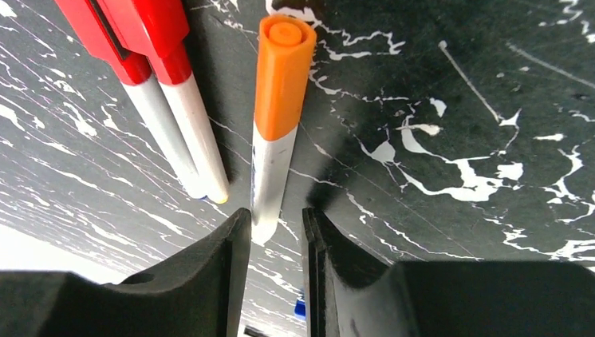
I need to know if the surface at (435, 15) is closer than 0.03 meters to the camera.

No

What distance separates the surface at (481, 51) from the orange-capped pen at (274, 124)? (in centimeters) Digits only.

4.8

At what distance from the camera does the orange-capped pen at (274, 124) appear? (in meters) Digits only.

0.089

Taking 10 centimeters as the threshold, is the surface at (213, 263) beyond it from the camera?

No

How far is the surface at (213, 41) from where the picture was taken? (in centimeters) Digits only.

8.7

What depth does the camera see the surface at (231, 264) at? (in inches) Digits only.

4.1

